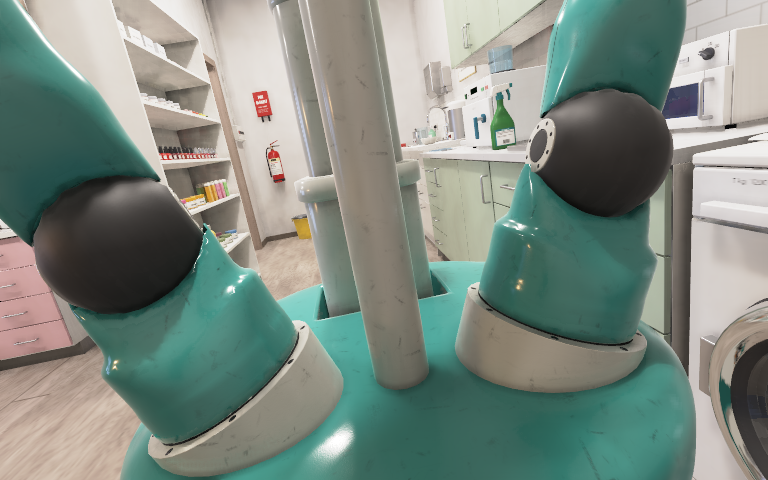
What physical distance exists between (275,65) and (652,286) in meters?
4.806

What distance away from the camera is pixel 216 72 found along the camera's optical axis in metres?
4.224

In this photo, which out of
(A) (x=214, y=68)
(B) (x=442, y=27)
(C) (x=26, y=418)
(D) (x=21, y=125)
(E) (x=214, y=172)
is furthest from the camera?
(A) (x=214, y=68)

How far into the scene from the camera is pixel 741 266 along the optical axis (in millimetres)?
663

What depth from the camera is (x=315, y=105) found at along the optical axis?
1.513ft

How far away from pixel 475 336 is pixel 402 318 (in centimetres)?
7.0

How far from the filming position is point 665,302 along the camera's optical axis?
81.9cm

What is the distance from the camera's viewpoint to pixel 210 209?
3.028 m

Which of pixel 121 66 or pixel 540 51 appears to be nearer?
pixel 121 66

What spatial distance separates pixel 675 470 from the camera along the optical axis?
0.246m

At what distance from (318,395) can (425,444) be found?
94 mm

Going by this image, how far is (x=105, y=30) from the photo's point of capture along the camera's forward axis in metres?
1.670

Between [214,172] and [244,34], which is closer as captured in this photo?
[214,172]

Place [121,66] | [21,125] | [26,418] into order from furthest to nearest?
1. [26,418]
2. [121,66]
3. [21,125]

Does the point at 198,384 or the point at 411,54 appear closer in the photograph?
the point at 198,384

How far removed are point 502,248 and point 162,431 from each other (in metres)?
0.298

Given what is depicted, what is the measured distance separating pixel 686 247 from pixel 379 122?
2.686 ft

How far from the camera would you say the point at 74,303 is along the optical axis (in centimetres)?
27.3

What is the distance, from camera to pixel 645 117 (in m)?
0.280

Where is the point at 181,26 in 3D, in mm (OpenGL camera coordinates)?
(-1319, 1390, -2476)

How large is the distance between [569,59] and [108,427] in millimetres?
2126

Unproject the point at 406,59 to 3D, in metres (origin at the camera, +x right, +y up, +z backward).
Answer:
(0.283, 2.273, -4.790)

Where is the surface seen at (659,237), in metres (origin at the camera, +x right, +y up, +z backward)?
(0.577, 0.005, -0.796)
